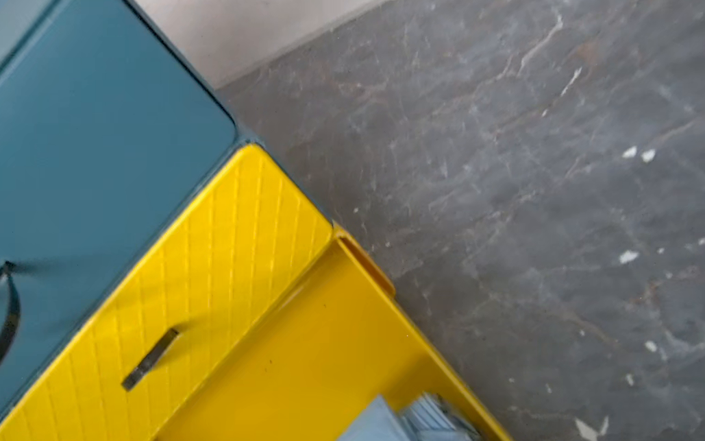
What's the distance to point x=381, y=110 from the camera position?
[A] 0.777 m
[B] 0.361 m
[B] 0.361 m
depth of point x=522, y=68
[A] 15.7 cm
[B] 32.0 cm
[B] 32.0 cm
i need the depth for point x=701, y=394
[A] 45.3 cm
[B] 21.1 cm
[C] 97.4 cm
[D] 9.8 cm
[B] 21.1 cm
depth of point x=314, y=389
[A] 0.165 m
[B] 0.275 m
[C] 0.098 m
[B] 0.275 m
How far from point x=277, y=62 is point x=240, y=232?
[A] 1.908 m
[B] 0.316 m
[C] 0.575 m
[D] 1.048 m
[B] 0.316 m
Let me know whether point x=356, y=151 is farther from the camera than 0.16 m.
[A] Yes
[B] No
[A] Yes
